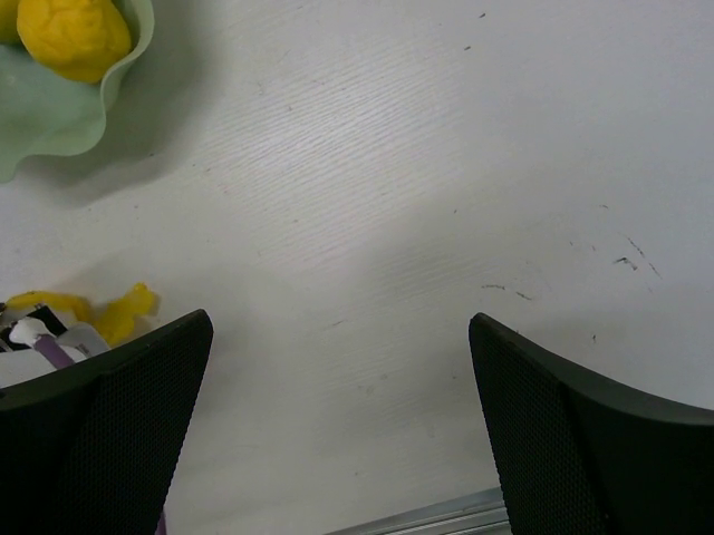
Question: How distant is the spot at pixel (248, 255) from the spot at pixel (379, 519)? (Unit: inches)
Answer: About 9.0 inches

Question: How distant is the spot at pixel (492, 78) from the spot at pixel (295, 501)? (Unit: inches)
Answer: About 13.6 inches

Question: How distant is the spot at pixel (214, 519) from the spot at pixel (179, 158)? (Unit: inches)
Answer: About 11.6 inches

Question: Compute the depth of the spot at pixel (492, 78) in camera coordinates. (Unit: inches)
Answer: About 11.3 inches

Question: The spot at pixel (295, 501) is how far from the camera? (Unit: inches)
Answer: About 13.7 inches

